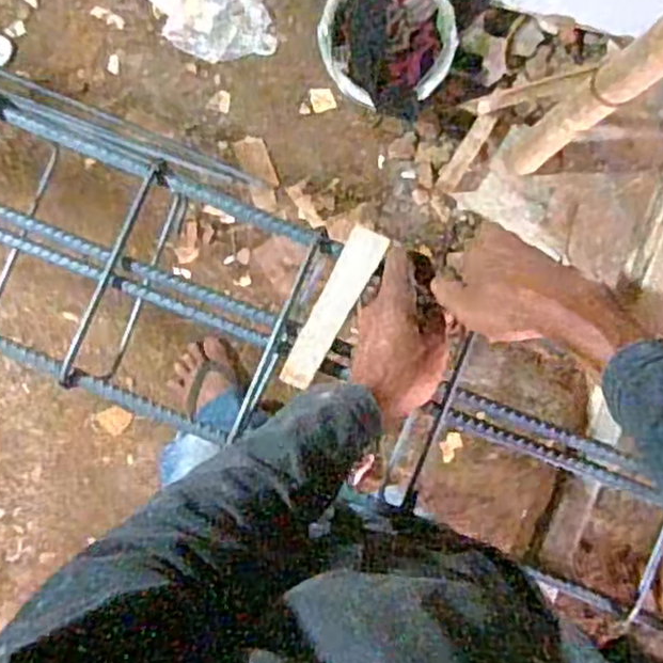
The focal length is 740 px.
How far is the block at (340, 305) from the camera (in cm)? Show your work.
Endpoints: (373, 231), (293, 388)
Actual size ~ 14.7 cm
Size in the image = sqrt((373 - 293)**2 + (388 - 231)**2) = 176 px
Depth = focal length * actual size / size in the image = 740 * 14.7 / 176 = 61.8 cm
